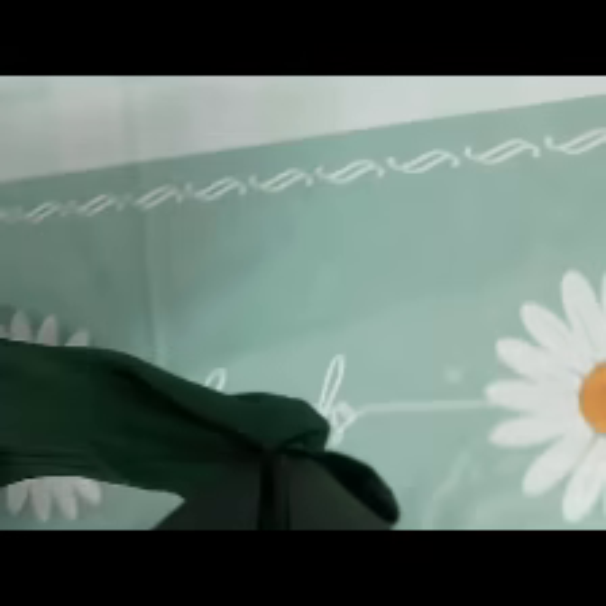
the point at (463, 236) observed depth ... 12 inches
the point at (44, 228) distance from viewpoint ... 15 inches
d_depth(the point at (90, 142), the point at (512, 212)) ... 2 inches
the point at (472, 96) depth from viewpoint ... 12 inches
